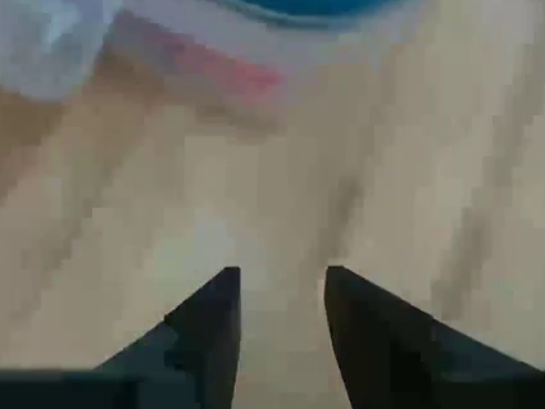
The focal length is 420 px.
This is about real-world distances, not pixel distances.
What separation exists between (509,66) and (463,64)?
0.080 feet

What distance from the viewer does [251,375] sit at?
0.410 feet

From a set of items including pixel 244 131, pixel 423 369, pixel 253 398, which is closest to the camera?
pixel 423 369

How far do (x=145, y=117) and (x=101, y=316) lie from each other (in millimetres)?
77

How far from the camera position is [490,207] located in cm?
16.8

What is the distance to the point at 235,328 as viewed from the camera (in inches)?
3.44

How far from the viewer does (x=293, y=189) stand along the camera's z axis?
0.157 metres

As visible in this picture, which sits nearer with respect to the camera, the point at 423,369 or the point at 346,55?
the point at 423,369

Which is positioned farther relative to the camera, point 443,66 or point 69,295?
point 443,66

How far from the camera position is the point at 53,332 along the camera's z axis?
0.394 ft

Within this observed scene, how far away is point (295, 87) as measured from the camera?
17.9cm

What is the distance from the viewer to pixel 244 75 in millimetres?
176

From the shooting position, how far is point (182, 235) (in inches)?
5.57

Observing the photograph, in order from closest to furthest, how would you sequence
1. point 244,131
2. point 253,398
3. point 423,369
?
point 423,369, point 253,398, point 244,131

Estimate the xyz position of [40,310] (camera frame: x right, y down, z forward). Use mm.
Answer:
(-71, 33, 122)

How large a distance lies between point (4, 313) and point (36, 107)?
0.079 m

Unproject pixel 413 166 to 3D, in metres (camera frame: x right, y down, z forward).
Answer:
(0.057, -0.015, 0.171)

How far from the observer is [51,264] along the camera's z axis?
0.129 metres

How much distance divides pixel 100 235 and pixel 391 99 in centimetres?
13.3

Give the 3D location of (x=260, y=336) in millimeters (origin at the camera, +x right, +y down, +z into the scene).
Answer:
(-4, 42, 131)

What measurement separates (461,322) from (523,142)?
0.299ft

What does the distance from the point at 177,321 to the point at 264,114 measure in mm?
114
